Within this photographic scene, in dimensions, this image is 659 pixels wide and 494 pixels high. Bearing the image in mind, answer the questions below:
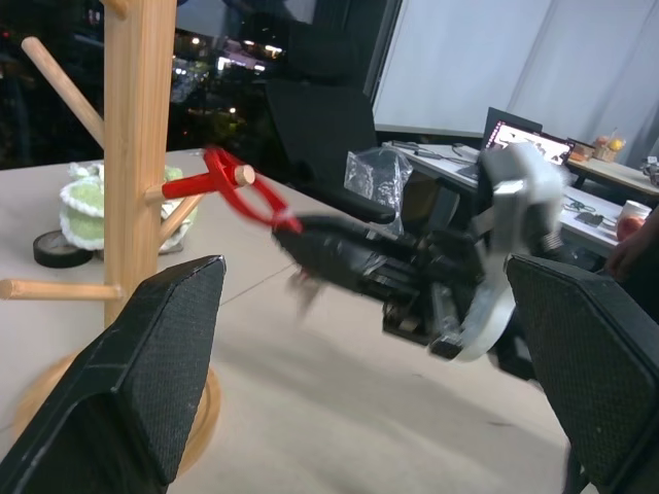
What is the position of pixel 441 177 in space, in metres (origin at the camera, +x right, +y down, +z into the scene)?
(0.326, -0.206, 1.185)

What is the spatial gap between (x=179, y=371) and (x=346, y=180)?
1.119 metres

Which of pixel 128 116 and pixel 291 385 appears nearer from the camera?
pixel 128 116

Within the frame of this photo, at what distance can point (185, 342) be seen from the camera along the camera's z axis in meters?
0.078

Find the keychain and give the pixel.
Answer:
[242, 196]

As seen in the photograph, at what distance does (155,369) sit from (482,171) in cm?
17.5

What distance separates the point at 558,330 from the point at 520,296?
0.72 inches

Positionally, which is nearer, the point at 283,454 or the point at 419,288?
the point at 419,288

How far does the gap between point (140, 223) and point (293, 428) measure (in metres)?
0.184

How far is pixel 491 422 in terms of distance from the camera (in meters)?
0.353

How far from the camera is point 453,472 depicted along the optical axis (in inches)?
11.75

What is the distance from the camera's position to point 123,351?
0.062 meters

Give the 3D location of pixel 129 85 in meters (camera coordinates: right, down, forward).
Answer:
(-0.091, -0.074, 0.184)

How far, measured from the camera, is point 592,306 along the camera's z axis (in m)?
0.072

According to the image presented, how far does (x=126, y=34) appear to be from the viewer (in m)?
0.174

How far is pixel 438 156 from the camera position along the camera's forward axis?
1.325 metres

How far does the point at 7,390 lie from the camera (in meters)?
0.265

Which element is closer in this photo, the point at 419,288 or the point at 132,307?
the point at 132,307
